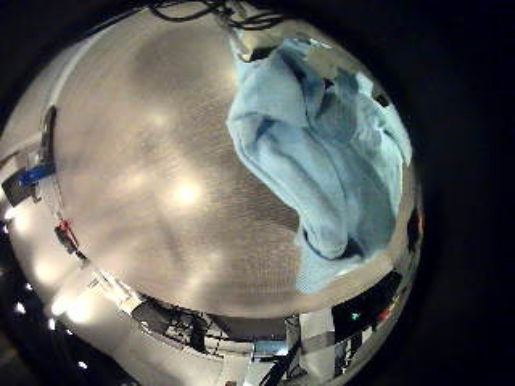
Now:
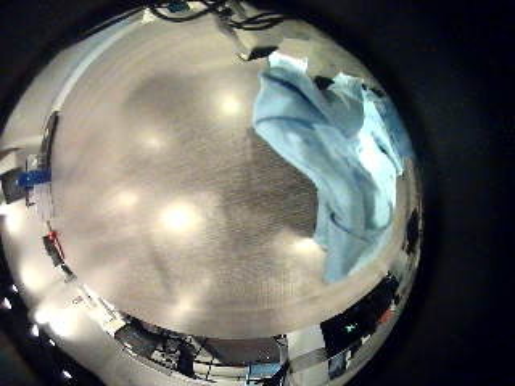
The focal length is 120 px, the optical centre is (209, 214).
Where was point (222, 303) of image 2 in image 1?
[235, 282]
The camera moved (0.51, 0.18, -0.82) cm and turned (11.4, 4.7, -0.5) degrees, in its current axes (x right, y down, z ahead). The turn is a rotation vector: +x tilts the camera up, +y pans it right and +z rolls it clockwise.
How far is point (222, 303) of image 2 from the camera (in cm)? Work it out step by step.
Same point in image 1: (235, 282)
Lens distortion: too large to triangulate
Estimated depth ≈ 13.3 cm
